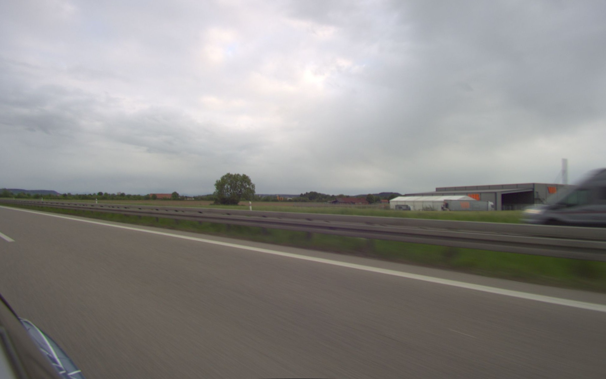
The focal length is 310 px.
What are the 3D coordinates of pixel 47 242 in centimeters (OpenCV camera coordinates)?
(-783, 164, 982)

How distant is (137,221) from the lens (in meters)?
16.9

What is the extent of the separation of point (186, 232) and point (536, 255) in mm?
10955

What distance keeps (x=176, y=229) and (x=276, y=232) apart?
5.26 metres

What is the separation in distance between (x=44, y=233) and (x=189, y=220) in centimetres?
563

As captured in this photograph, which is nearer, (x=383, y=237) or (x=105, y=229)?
(x=383, y=237)

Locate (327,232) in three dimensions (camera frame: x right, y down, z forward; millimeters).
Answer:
(784, 1152, 8476)

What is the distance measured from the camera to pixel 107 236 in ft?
37.6

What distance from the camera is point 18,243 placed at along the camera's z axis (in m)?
9.65

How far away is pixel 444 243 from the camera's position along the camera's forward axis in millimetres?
6507

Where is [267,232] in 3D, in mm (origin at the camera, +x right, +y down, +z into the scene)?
(-1091, 1548, 11313)

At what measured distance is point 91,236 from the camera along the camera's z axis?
37.2ft

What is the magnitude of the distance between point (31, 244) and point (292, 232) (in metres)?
7.97

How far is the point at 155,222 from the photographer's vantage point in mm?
15694

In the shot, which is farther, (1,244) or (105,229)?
(105,229)

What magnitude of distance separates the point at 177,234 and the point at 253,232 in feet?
10.2

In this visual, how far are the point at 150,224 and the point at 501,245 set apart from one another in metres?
14.6

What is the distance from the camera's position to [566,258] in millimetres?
5594

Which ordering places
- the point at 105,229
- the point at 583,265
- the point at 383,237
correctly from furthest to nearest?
the point at 105,229 → the point at 383,237 → the point at 583,265

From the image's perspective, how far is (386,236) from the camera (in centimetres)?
735

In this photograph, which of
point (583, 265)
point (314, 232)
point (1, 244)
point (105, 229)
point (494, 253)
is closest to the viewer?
point (583, 265)

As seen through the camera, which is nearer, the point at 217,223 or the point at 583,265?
the point at 583,265

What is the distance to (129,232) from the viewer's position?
12.7 m
